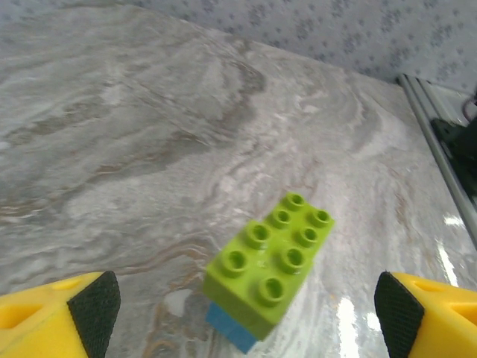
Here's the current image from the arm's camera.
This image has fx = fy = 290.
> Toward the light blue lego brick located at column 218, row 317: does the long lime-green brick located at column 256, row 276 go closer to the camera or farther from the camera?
farther
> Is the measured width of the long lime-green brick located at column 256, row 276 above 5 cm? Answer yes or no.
no
